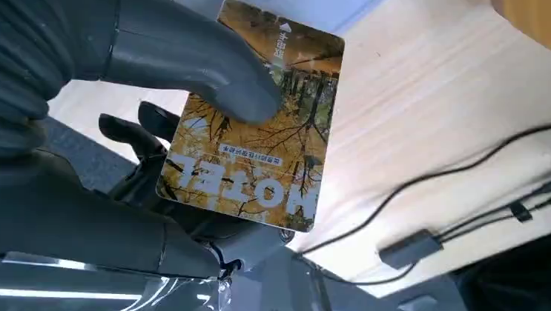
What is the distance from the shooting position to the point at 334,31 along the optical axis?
16.4 centimetres

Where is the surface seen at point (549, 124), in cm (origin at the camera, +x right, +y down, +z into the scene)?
(24.9, -2.9, 29.4)

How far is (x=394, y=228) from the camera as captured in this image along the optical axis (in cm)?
39.2

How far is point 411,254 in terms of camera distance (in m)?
0.416

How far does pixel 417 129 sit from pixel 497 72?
0.222ft

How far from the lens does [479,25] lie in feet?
0.685

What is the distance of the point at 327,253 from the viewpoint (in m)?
0.417

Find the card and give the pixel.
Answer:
[274, 141]

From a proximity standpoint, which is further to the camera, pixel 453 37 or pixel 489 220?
pixel 489 220

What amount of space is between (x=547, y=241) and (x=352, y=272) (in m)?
0.314

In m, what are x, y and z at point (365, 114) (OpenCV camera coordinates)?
(0.069, -0.032, 0.249)

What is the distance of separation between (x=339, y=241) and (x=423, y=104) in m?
0.205

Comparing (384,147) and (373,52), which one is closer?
(373,52)

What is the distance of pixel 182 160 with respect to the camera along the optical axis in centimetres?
11.0

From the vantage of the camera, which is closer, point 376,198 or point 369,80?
point 369,80

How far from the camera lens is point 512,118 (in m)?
0.278

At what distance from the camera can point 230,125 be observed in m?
0.115

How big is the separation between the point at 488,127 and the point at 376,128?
4.16 inches
